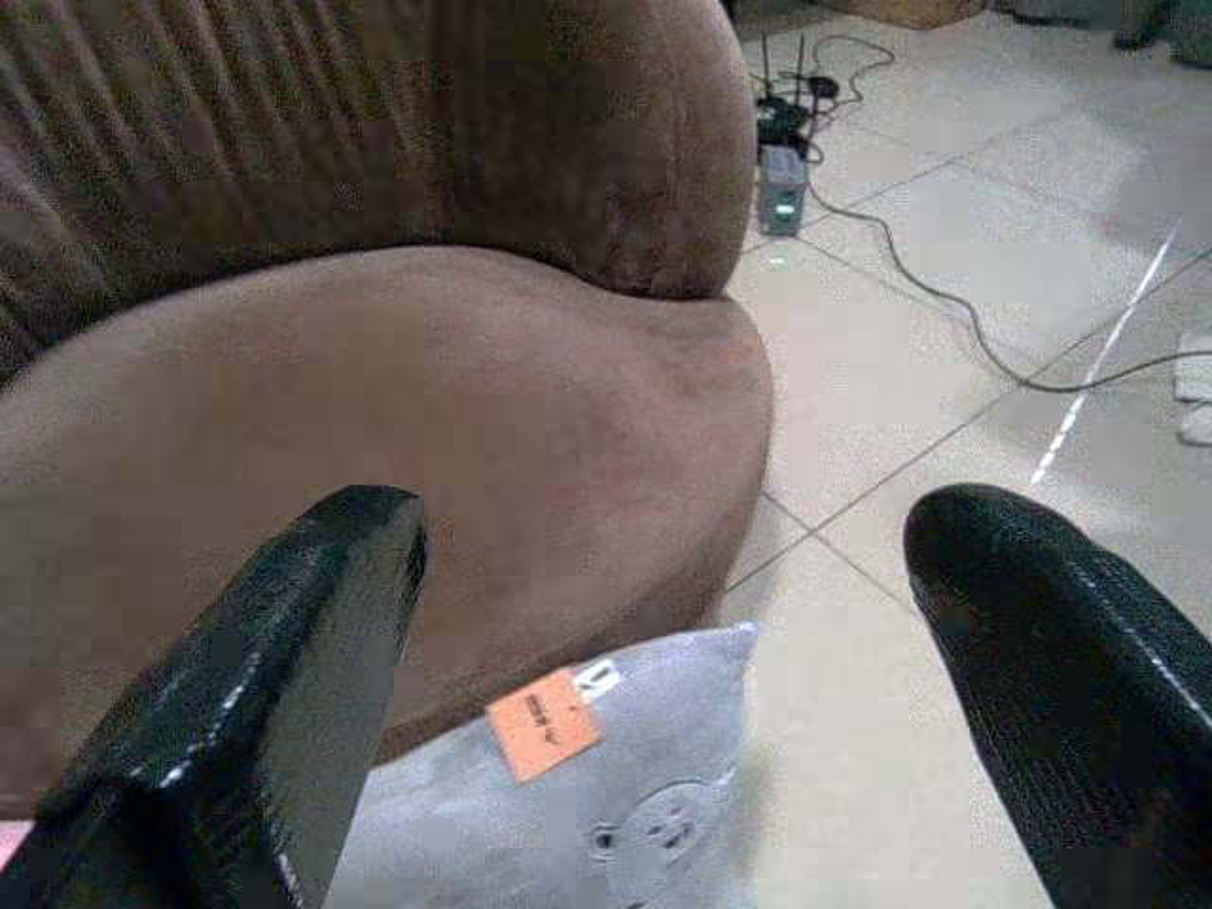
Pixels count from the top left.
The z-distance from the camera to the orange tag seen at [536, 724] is 43.2 centimetres.
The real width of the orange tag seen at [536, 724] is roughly 5.3 centimetres.
